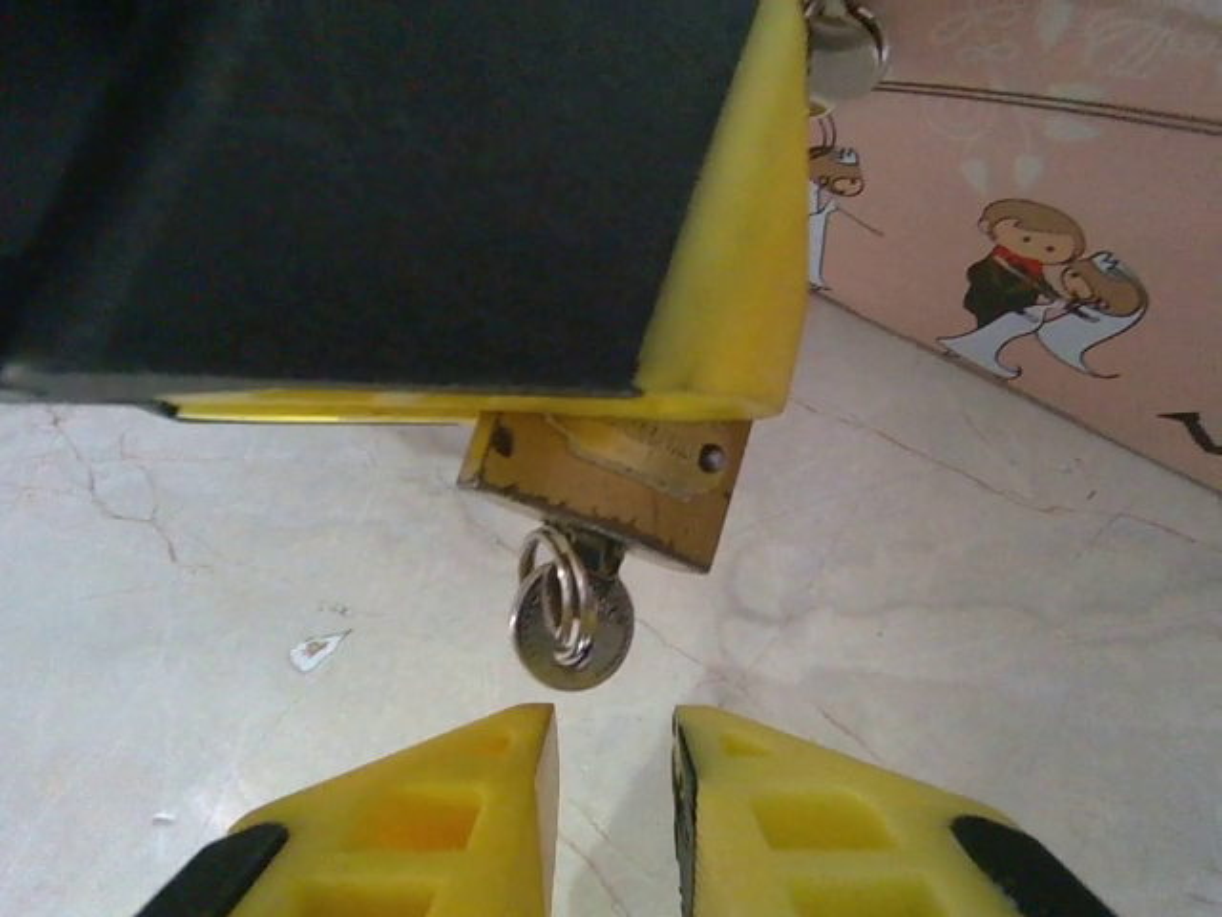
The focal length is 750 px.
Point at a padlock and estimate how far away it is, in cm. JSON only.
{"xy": [608, 490], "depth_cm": 7.6}
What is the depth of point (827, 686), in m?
0.12
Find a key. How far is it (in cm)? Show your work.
Pixel: (589, 646)
Edges: (517, 600), (632, 616)
Span in the image = √((632 - 517)² + (616 - 600)²) = 116 px
Real span ≈ 1.4 cm
Distance = focal length × real span / span in the image = 750 × 1.4 / 116 = 9.1 cm
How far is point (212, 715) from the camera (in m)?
0.13
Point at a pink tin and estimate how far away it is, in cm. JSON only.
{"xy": [1033, 172], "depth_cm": 9.7}
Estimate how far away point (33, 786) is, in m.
0.13
